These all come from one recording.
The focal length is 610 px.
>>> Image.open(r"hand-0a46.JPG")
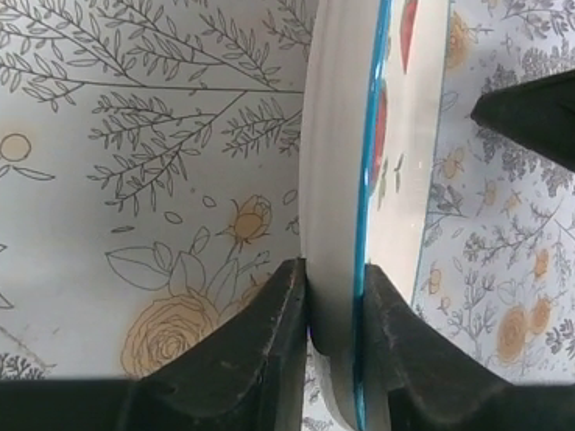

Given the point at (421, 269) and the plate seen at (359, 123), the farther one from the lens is the point at (421, 269).
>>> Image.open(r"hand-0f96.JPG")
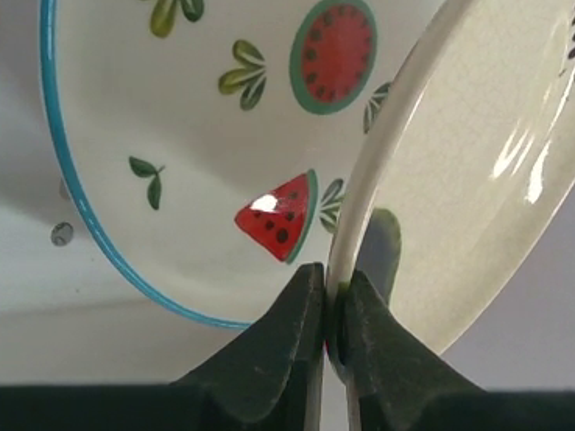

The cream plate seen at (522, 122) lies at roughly 0.193 m from the camera.
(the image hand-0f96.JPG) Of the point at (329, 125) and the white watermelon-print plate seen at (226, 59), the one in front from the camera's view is the white watermelon-print plate seen at (226, 59).
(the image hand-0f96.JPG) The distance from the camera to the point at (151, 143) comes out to 0.169 m.
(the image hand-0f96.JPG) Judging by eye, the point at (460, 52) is 0.142 m from the camera.
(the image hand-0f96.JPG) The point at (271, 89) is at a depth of 0.191 m.
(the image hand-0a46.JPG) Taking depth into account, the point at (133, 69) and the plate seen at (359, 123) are 0.106 m apart.
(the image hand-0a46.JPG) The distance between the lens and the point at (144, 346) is 0.218 m.
